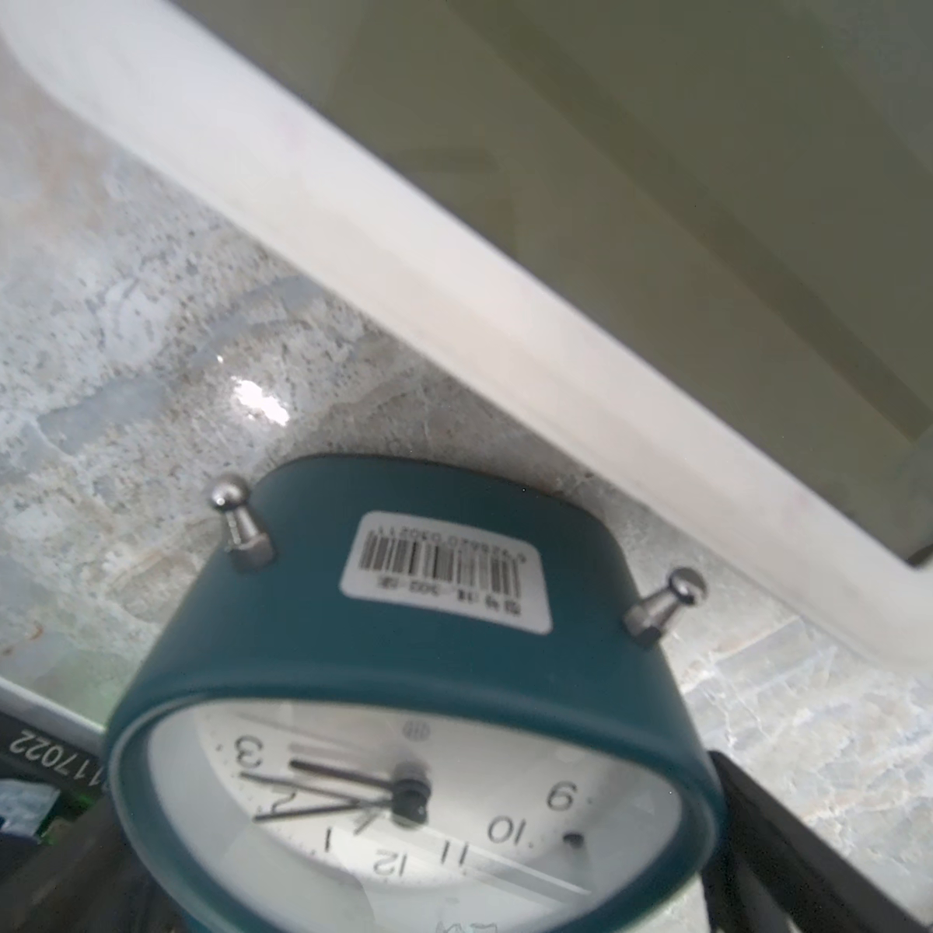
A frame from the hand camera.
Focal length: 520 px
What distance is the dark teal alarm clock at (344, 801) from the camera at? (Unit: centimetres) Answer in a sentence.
From where the picture was taken, the dark teal alarm clock is about 8.7 cm away.
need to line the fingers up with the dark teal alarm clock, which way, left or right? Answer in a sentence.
With the gripper as reference, the dark teal alarm clock sits to the left.
